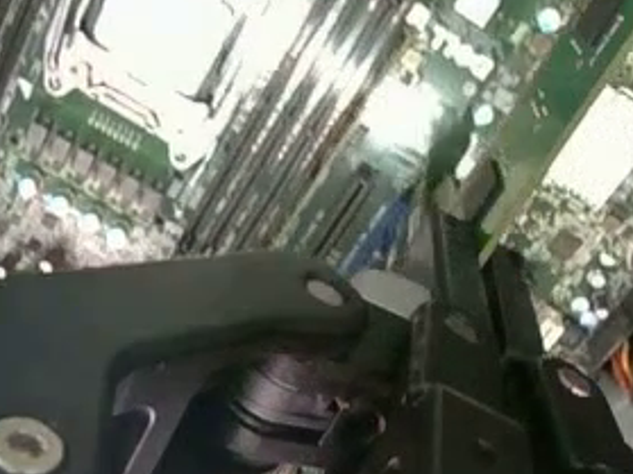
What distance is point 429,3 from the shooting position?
33.9cm

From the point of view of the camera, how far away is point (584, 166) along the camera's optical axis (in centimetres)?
34.7

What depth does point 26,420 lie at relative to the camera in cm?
7.7

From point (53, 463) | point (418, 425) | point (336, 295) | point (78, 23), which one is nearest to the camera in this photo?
point (53, 463)

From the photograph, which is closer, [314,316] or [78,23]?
[314,316]

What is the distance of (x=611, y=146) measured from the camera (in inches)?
13.46

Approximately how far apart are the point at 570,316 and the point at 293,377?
297 mm

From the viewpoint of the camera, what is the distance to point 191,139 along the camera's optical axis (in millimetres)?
372

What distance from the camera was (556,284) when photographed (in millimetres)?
382

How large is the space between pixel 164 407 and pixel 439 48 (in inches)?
10.63

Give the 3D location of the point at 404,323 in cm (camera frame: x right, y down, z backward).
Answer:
(1.3, 1.2, -12.6)

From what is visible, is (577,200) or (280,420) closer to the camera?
(280,420)

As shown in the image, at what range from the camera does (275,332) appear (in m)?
0.106

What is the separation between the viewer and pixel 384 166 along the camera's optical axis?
1.212ft

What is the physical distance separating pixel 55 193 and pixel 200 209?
0.206 feet

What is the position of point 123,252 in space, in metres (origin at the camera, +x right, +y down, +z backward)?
(-0.084, 0.008, -0.405)

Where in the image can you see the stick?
[566, 85]
